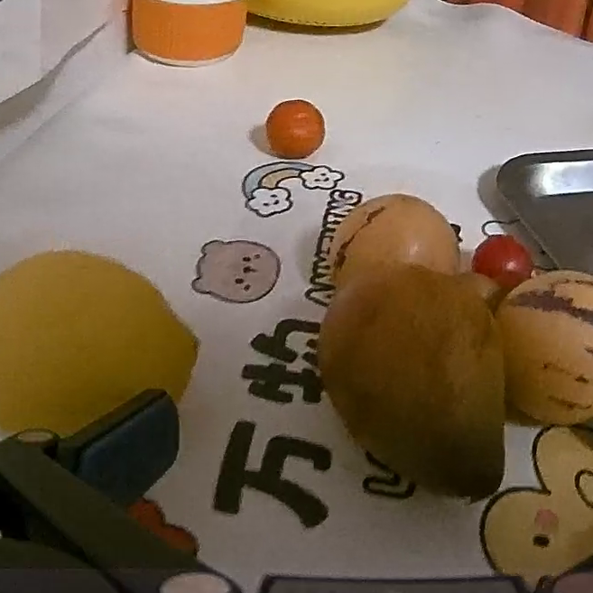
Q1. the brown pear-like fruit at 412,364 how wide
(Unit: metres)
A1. 0.049 metres

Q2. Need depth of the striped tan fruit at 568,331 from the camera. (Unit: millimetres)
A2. 189 millimetres

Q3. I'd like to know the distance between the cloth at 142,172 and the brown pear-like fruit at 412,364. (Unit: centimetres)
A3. 19.2 centimetres

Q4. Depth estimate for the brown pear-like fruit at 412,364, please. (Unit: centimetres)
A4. 16.6 centimetres

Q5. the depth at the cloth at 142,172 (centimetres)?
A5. 30.0 centimetres

